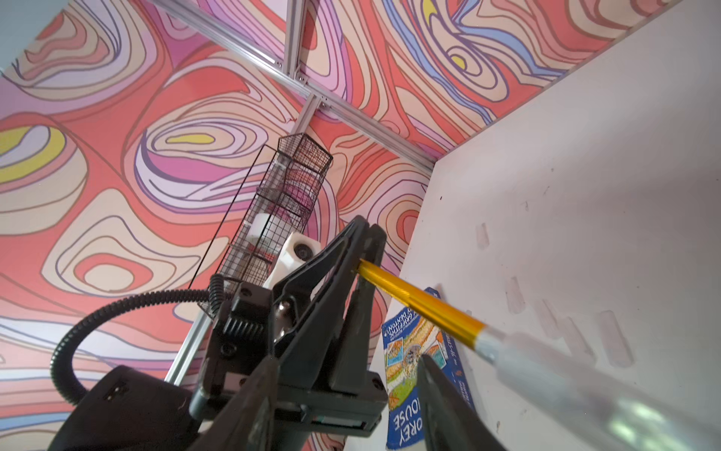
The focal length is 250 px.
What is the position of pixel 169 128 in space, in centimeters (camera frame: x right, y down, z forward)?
(-41.7, -21.0, 58.8)

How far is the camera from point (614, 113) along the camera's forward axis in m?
0.30

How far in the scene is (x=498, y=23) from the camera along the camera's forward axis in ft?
1.35

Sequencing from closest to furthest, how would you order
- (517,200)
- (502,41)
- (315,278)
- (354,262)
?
(354,262), (315,278), (517,200), (502,41)

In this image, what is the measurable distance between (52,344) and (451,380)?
704 millimetres

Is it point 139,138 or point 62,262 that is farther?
point 139,138

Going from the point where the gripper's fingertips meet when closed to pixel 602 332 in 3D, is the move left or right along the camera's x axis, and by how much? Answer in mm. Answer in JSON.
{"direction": "right", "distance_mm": 229}

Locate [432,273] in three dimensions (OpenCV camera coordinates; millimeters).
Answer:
(170, 90, 506)

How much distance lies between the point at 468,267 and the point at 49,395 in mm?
780

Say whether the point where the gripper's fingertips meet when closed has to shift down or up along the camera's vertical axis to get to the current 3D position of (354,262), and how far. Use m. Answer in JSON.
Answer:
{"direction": "up", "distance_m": 0.033}

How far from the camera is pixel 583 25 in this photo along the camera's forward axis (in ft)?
1.20

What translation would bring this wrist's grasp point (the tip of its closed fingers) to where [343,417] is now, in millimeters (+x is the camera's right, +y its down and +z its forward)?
(-3, 49, 45)

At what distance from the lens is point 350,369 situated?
13.3 centimetres

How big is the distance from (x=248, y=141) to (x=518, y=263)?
0.62 m

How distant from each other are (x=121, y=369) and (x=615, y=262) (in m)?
0.41

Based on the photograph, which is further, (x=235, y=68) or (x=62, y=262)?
(x=235, y=68)

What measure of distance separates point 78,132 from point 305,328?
72.4 centimetres

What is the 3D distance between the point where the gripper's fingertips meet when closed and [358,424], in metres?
0.08

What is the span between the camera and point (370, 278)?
0.403 feet

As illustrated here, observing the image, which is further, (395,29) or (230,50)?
(230,50)

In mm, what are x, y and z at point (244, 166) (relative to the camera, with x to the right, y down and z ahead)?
(-256, -135, 623)

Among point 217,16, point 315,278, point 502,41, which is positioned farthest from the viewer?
point 217,16

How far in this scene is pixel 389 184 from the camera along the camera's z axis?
73.7cm

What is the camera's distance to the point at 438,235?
21.43 inches

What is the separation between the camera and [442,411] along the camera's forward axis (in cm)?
7.1

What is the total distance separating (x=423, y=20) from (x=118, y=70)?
26.46 inches

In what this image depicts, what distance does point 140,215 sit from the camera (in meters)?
0.54
